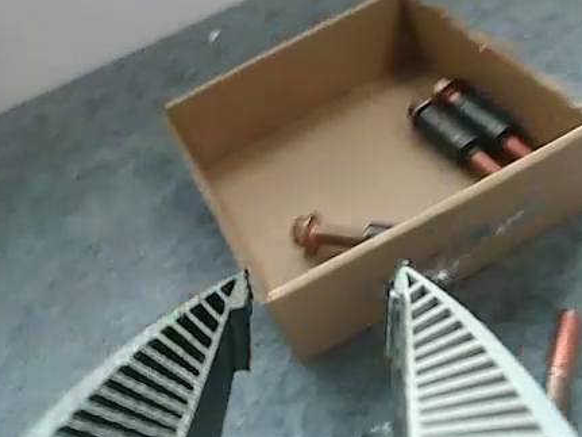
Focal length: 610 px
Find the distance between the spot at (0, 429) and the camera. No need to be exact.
The spot at (0, 429) sits 288 millimeters from the camera.
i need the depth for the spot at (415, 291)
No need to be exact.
The estimated depth of the spot at (415, 291) from the camera is 119 millimeters.
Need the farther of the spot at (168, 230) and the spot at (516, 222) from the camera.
When the spot at (168, 230) and the spot at (516, 222) are compared by camera distance, the farther is the spot at (168, 230).
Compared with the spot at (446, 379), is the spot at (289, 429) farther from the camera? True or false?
true
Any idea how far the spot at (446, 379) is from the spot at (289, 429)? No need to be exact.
The estimated distance from the spot at (289, 429) to the spot at (446, 379) is 161 millimeters.
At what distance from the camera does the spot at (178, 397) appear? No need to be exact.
The spot at (178, 397) sits 95 millimeters from the camera.
